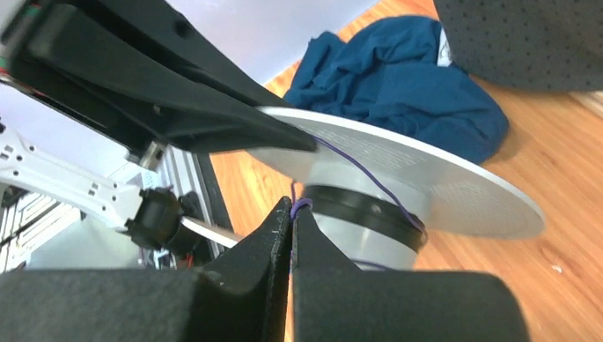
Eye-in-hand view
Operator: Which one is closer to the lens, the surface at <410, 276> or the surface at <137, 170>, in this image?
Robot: the surface at <410, 276>
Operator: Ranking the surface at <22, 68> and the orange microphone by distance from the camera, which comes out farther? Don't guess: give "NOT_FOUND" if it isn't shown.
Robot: NOT_FOUND
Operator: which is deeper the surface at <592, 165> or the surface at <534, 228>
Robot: the surface at <592, 165>
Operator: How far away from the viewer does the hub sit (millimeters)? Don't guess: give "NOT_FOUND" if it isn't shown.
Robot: 195 mm
